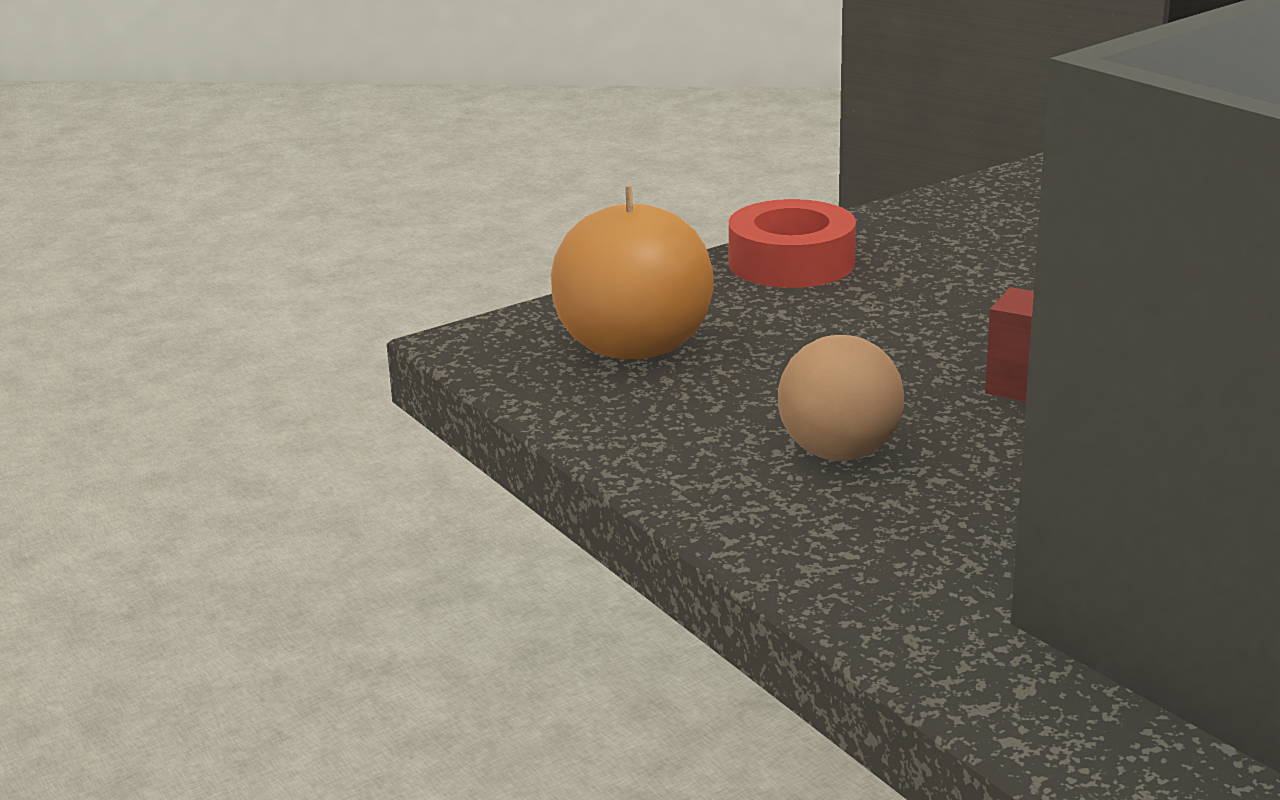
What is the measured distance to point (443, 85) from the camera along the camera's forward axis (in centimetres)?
397.6

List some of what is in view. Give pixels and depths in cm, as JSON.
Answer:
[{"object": "ball", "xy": [841, 397], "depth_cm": 61.4}]

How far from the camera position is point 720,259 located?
805 millimetres

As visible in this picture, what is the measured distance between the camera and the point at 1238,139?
0.434 metres

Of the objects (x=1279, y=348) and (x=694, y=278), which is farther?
(x=694, y=278)

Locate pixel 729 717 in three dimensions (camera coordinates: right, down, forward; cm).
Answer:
(9.3, 33.0, 193.9)

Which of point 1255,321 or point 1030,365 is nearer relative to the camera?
point 1255,321

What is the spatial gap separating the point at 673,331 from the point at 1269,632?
280 millimetres

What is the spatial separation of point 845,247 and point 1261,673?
338 millimetres

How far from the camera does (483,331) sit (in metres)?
0.745

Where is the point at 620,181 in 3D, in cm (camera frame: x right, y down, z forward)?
(-3.6, -39.9, 340.7)

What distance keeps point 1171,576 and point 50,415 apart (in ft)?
7.669

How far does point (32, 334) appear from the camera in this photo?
287.2 cm

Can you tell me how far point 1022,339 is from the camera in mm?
666

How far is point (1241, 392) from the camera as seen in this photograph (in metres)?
0.455

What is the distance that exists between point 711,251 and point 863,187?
3.713ft

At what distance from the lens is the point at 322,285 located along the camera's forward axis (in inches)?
118.55

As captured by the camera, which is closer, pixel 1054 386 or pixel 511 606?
pixel 1054 386
